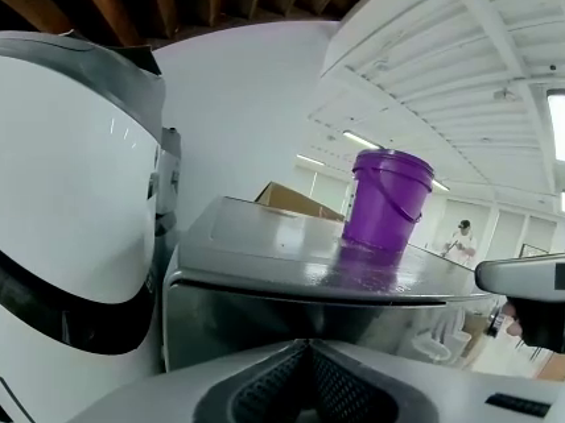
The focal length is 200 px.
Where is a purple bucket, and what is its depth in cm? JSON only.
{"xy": [386, 202], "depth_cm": 33.1}
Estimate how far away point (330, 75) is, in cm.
192.4
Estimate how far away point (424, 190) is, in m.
0.334
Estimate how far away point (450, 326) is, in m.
0.151
